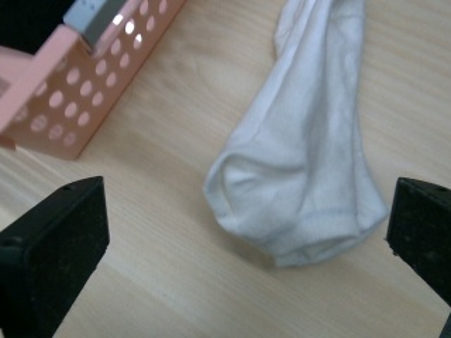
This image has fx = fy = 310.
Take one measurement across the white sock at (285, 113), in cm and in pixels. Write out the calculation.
Real size ≈ 15.5 cm
Edge pixels: (276, 30), (303, 264)
Size in pixels = √((303 - 276)² + (264 - 30)²) = 236 px
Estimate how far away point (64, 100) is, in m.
0.161
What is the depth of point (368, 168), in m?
0.191
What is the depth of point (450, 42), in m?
0.203
